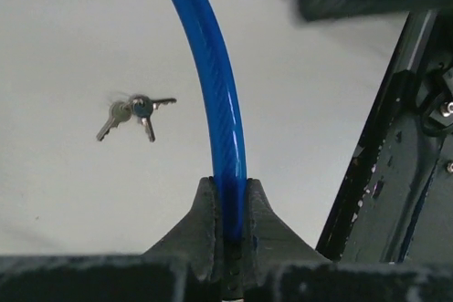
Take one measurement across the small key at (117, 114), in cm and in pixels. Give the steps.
Physical span: about 3.2 cm
Opposite edges: (97, 135), (129, 103)
Apparent span = sqrt((129 - 97)^2 + (135 - 103)^2) = 45 px
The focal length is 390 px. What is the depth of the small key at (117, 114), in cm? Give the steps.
Depth = focal length * physical span / apparent span = 390 * 3.2 / 45 = 27.7 cm
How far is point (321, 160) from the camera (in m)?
0.329
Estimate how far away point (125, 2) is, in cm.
28.3
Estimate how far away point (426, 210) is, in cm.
35.6
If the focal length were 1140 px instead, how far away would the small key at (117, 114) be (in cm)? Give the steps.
Depth = focal length * physical span / apparent span = 1140 * 3.2 / 45 = 81.1 cm
